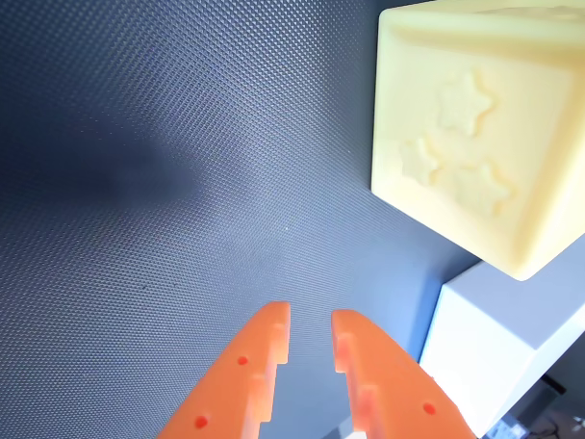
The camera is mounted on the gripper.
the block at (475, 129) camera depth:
14.0 centimetres
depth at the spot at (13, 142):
10.9 centimetres
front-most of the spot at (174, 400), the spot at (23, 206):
the spot at (23, 206)
